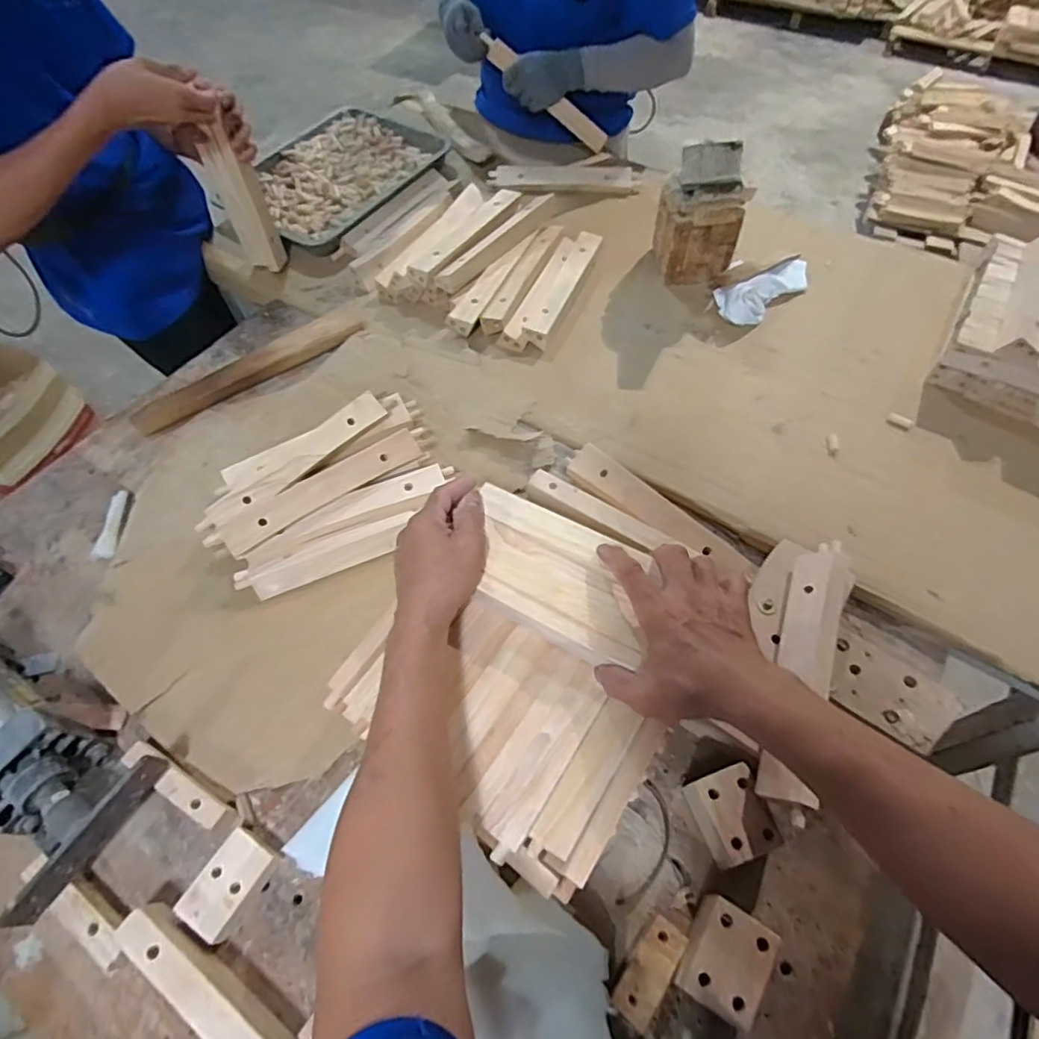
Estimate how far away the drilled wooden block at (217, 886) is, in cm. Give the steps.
Edge pixels: (259, 842), (191, 931)
Actual size ≈ 10.0 cm
Size in the image = √((259 − 191)² + (931 − 842)²) = 112 px
Focal length ≈ 590 px
Distance = focal length × actual size ÷ size in the image = 590 × 10.0 ÷ 112 = 52.7 cm
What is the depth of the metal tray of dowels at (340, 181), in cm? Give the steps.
Edge pixels: (281, 239), (413, 127)
Actual size ≈ 33.0 cm
Size in the image = √((413 − 281)² + (239 − 127)²) = 173 px
Distance = focal length × actual size ÷ size in the image = 590 × 33.0 ÷ 173 = 112.5 cm
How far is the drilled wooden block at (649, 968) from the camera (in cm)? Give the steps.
Edge pixels: (674, 921), (624, 1023)
Actual size ≈ 9.6 cm
Size in the image = √((674 − 624)² + (1023 − 921)²) = 114 px
Distance = focal length × actual size ÷ size in the image = 590 × 9.6 ÷ 114 = 49.7 cm
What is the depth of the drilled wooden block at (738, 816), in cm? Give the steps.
Edge pixels: (712, 773), (754, 860)
Actual size ≈ 9.0 cm
Size in the image = √((754 − 712)² + (860 − 773)²) = 97 px
Distance = focal length × actual size ÷ size in the image = 590 × 9.0 ÷ 97 = 54.7 cm
